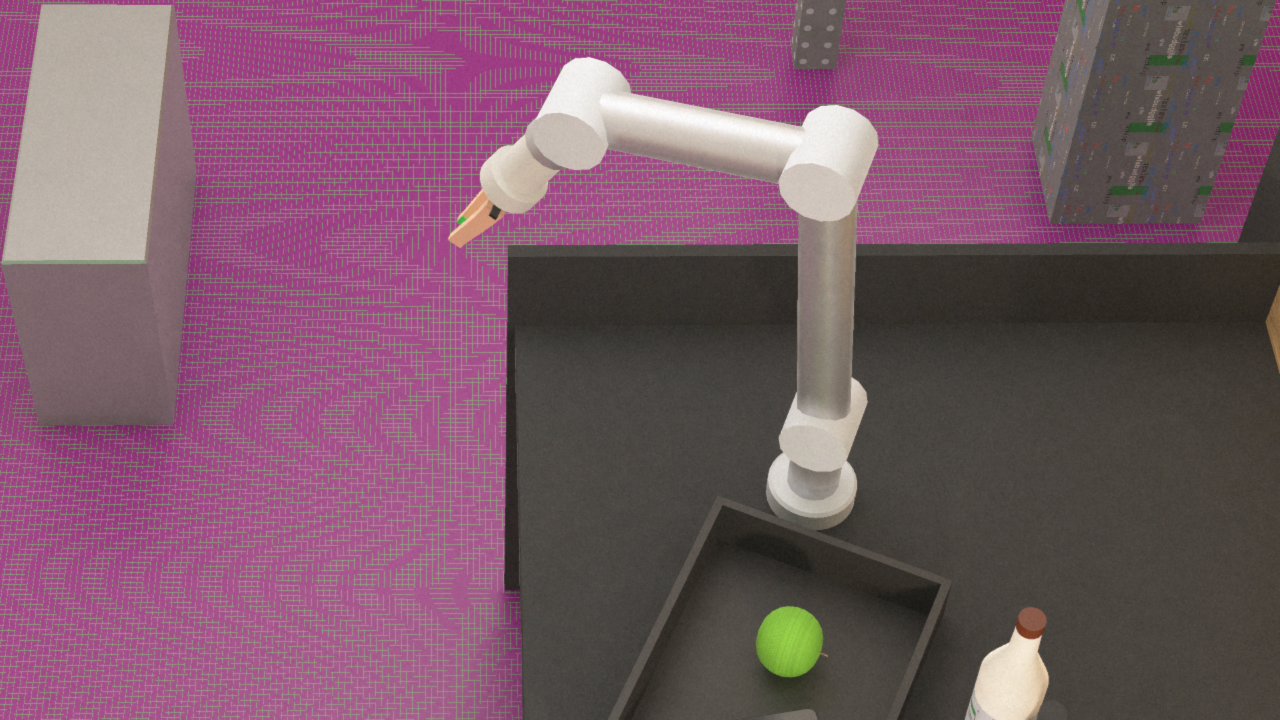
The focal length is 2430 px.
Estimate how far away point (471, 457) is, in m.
3.83
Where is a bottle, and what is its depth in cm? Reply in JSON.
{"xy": [1012, 675], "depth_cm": 262.9}
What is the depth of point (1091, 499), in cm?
305.9
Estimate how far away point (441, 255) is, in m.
4.09
